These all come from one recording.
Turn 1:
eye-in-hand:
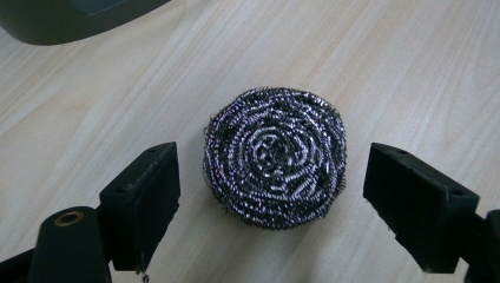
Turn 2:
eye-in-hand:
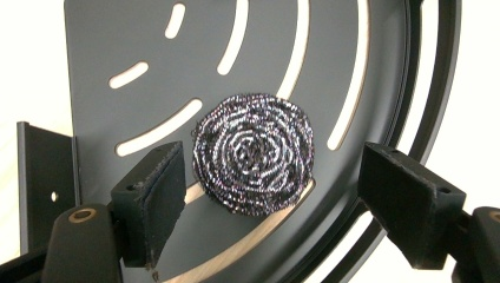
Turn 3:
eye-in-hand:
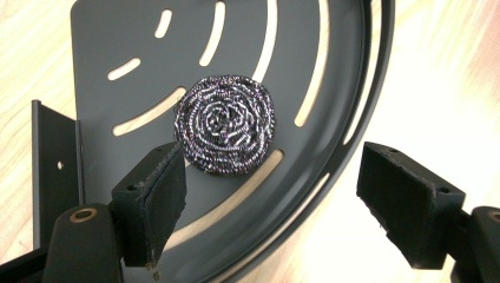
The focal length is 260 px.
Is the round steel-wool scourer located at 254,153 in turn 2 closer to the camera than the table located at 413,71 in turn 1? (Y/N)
Y
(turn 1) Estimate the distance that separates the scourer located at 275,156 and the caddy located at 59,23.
5.2 inches
